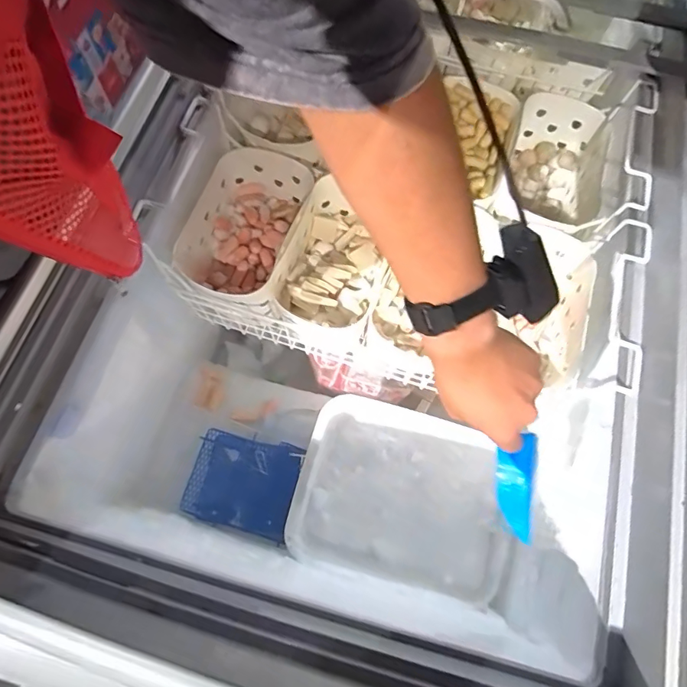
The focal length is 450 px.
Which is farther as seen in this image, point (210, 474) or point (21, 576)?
point (210, 474)

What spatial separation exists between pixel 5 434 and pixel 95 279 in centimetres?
19.6

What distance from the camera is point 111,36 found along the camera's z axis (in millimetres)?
1437

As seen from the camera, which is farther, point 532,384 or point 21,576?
point 21,576

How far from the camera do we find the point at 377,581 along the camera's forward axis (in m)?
0.694

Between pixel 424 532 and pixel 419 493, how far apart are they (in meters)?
0.065

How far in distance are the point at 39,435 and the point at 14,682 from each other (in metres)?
0.236

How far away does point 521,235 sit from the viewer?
0.967ft

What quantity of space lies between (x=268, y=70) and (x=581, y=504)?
2.204 ft

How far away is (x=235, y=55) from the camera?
228 millimetres

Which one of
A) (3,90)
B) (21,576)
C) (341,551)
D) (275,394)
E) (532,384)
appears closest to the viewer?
(3,90)

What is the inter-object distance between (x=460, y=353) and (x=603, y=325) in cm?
48.6

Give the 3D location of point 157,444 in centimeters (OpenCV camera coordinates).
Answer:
(-32.8, 17.9, 80.2)

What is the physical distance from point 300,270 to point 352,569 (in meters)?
0.475

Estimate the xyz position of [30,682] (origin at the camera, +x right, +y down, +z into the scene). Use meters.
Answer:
(-0.294, 0.318, 0.426)

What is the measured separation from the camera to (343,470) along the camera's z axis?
2.597 feet

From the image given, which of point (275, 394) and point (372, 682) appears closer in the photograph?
point (372, 682)

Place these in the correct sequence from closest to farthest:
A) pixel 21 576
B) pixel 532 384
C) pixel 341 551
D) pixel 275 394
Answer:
pixel 532 384 < pixel 21 576 < pixel 341 551 < pixel 275 394

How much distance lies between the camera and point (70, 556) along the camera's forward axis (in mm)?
445

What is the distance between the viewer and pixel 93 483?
0.652 m

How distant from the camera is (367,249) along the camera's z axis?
2.465 ft

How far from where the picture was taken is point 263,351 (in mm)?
1010

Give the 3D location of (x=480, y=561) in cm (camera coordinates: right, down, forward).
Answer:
(23.1, 36.9, 76.8)
